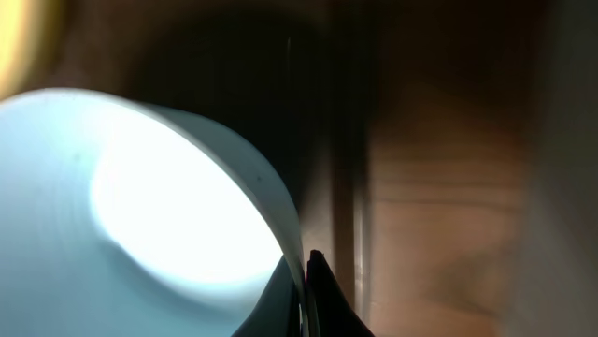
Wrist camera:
Would you say the surface at x=548, y=143 sits under 8.1 inches away from the camera? (Y/N)
Answer:
Y
What's the distance to the surface at x=309, y=20 from the camera position?
Answer:
Roughly 4.9 inches
For my depth test, please say which of the surface at x=526, y=73 and the surface at x=549, y=322 is the farther object.
Answer:
The surface at x=549, y=322
